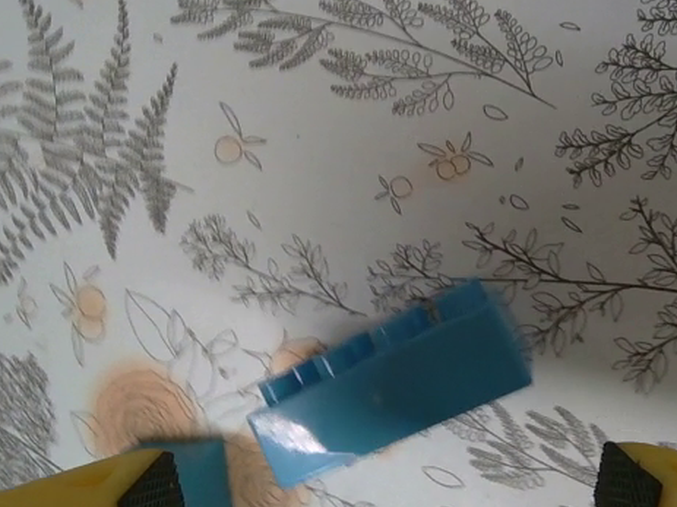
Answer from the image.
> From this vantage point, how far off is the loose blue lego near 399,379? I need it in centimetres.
About 12.3 centimetres
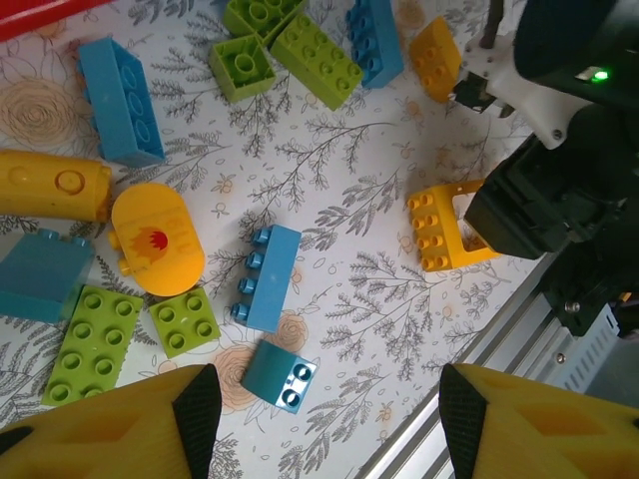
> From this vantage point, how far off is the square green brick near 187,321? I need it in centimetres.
About 22.2 centimetres
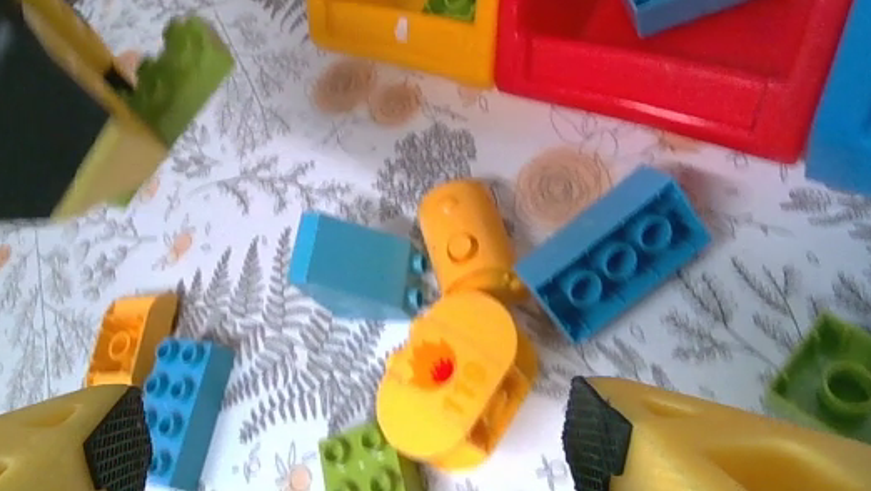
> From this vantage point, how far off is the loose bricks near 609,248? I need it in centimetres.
About 23.2 centimetres
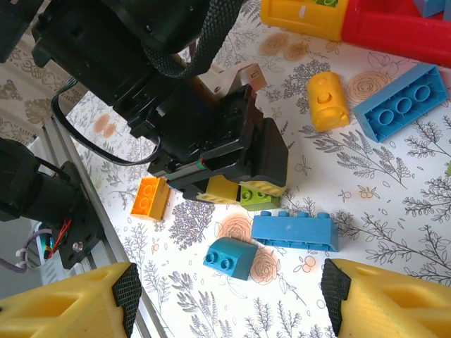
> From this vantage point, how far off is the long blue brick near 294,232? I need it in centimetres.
About 21.0 centimetres
